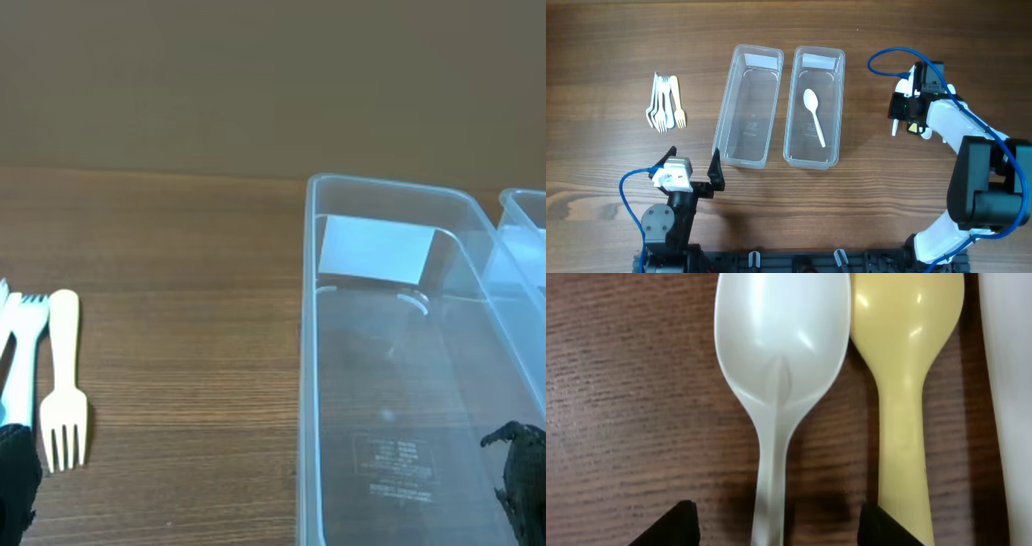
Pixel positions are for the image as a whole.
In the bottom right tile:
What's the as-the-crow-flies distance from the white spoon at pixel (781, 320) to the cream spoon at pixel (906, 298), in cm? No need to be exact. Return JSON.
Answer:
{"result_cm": 3}
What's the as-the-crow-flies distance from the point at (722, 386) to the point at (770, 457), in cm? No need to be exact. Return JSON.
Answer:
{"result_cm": 3}
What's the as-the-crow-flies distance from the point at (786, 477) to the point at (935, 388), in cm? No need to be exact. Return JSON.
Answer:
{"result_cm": 5}
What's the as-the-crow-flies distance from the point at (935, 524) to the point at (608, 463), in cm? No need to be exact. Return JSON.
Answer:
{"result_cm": 10}
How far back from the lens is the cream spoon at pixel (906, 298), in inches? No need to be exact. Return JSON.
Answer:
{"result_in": 4}
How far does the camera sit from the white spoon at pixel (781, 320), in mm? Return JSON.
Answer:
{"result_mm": 90}
